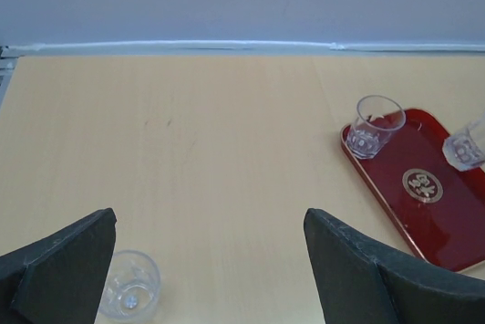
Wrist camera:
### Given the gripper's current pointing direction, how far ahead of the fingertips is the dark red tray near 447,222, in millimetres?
That'd be 159 millimetres.

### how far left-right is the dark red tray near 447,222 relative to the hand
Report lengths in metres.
0.295 metres to the right, approximately.

